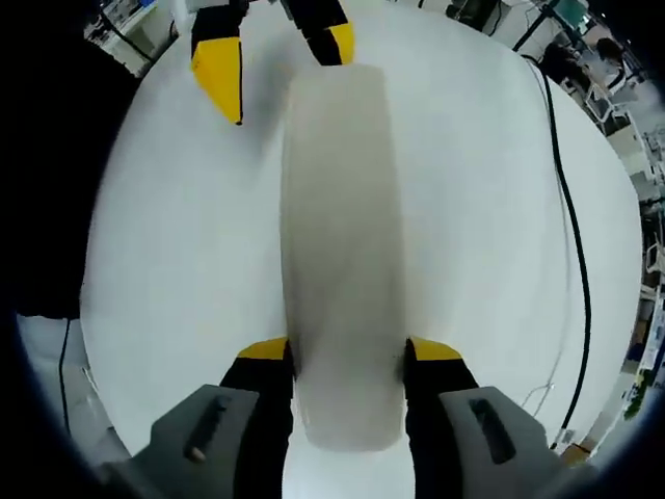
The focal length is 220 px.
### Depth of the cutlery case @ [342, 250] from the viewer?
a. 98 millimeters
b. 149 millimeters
a.

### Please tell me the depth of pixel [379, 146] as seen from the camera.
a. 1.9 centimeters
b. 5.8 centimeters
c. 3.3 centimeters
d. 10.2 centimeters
d.

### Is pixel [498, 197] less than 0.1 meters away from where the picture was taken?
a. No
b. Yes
a.

